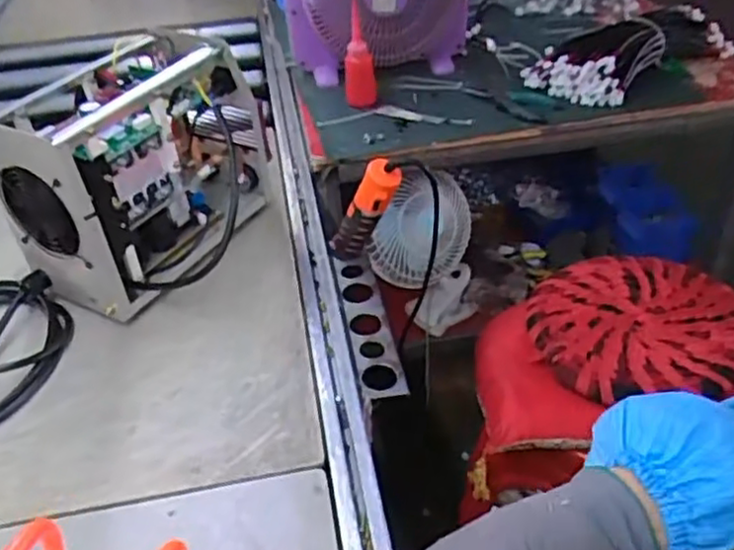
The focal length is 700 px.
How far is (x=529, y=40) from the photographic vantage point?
1.34 metres

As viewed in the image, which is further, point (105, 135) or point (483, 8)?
point (483, 8)

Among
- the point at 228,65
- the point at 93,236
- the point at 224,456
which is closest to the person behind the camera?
the point at 224,456

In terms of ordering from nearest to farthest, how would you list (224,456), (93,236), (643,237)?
(224,456)
(93,236)
(643,237)

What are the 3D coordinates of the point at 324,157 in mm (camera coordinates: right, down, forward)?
(-64, -176, 1058)

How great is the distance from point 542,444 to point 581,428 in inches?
2.06

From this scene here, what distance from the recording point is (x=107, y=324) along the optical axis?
82.9 cm

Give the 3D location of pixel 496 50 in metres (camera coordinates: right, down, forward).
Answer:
(0.239, -0.413, 1.296)

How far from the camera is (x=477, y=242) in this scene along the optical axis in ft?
4.74

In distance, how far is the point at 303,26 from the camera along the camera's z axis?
123.1cm

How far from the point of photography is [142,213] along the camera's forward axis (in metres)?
0.84

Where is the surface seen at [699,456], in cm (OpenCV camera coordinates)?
(16.1, 8.8, 33.5)

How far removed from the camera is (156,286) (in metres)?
0.85

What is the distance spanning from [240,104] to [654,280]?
25.51 inches

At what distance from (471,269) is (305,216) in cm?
46.3

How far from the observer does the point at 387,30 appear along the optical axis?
3.814 feet

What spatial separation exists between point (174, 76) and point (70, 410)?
405 mm

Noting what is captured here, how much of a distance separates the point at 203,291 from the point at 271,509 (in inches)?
12.32

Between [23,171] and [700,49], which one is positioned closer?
[23,171]

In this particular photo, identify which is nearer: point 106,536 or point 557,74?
point 106,536

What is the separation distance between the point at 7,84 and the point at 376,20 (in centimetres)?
87.9

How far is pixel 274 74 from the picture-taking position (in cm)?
142.8

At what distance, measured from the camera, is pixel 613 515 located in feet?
1.06
